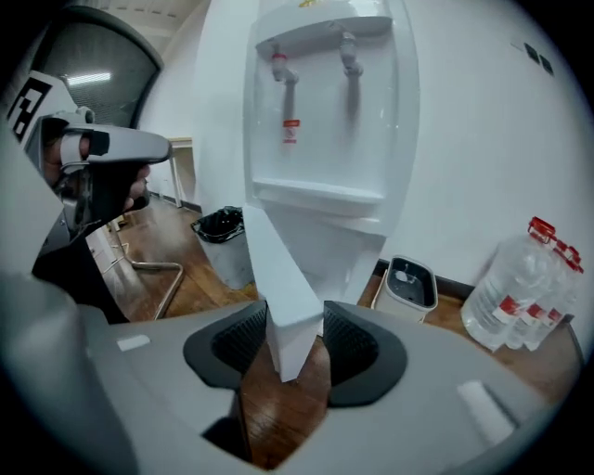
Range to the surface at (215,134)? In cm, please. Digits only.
50.7
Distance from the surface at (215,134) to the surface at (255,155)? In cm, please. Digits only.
49.0
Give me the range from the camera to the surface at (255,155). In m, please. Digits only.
0.250
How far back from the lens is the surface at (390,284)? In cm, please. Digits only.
41.7
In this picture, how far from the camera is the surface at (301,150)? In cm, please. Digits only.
22.5
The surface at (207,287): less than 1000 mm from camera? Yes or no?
yes
